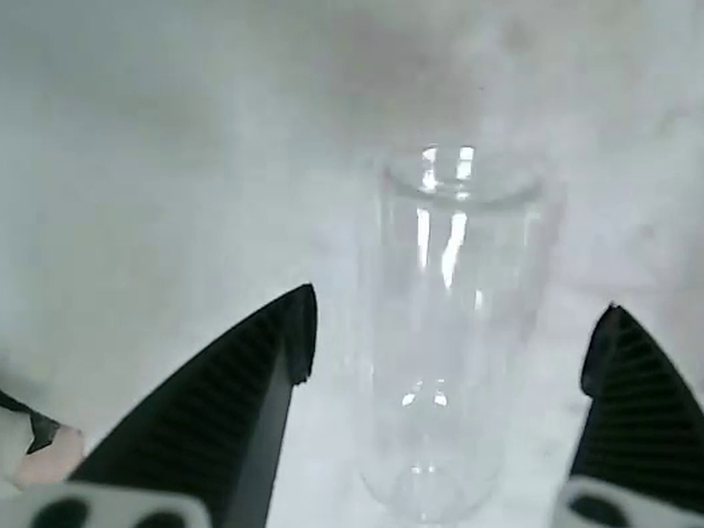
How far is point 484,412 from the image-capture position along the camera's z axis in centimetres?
20.0

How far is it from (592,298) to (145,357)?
0.440ft

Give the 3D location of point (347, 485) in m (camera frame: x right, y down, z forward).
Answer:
(-0.001, 0.076, 0.210)

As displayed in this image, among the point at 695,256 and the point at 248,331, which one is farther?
the point at 695,256

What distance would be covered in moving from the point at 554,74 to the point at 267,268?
0.305ft

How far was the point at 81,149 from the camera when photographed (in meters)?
0.15

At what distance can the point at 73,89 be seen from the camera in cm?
14.9

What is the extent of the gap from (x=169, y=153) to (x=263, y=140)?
24 mm

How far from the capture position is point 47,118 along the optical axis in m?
0.15

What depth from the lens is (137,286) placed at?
0.17 meters

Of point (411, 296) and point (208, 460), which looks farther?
point (411, 296)

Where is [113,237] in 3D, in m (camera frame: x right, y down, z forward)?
(-0.063, -0.007, 0.162)

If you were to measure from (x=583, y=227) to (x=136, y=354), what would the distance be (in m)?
0.14

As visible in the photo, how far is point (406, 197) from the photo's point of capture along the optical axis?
16.6 centimetres

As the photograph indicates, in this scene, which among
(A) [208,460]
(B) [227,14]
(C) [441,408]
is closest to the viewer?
(A) [208,460]

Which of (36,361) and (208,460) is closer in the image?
(208,460)

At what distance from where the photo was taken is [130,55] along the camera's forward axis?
0.15 m

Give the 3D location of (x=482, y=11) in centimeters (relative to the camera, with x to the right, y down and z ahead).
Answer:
(3.2, -6.2, 14.6)

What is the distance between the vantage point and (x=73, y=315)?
0.563 ft

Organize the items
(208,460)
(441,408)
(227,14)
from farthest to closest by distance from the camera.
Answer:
(441,408), (227,14), (208,460)

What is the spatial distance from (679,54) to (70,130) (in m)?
0.16

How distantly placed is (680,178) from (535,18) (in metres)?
0.06

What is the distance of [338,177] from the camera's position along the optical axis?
0.16 metres
